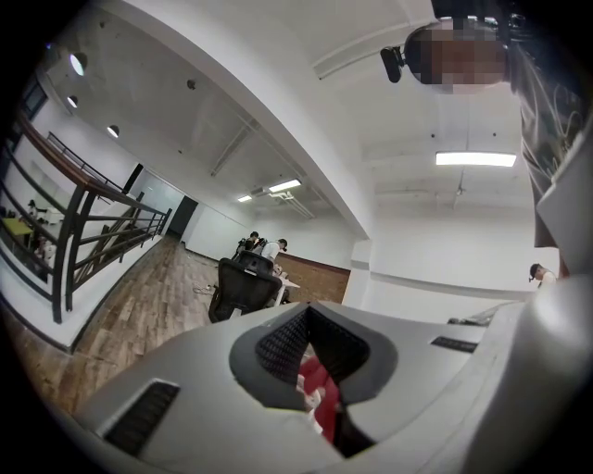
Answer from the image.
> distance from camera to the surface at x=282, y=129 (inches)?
41.6 in
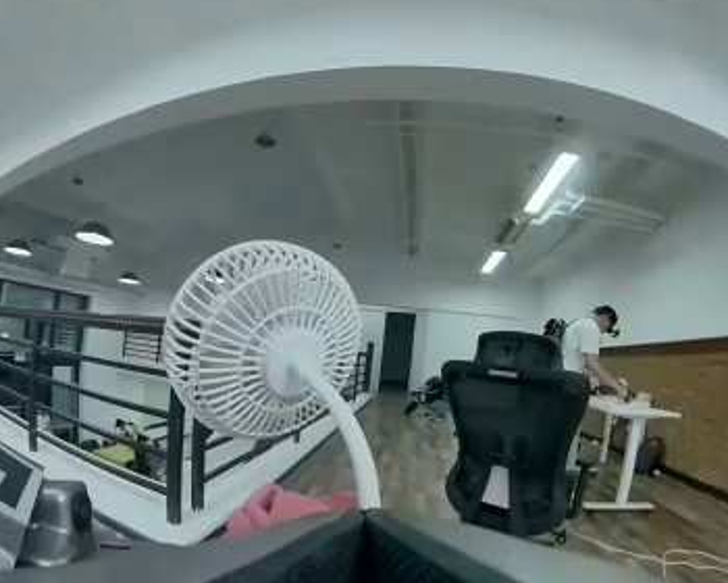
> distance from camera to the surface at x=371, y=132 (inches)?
128.9 in
